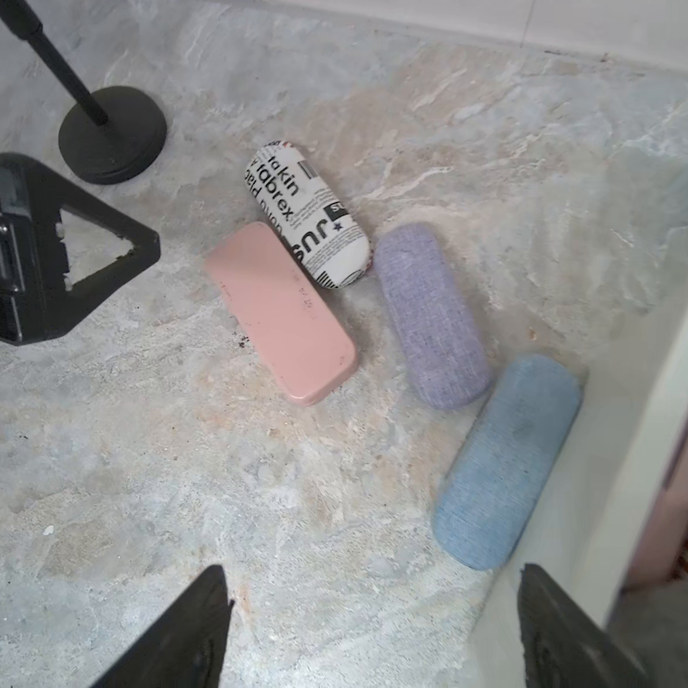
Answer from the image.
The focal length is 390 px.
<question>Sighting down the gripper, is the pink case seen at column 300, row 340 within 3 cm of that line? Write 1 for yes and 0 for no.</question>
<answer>0</answer>
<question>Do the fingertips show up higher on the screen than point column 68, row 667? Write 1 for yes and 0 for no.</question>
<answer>1.</answer>
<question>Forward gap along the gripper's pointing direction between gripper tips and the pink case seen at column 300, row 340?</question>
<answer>24.3 cm.</answer>
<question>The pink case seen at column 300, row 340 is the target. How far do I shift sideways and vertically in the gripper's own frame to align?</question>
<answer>Left by 5.9 cm and down by 5.0 cm.</answer>
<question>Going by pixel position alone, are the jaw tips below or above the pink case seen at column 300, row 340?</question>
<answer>Below.</answer>
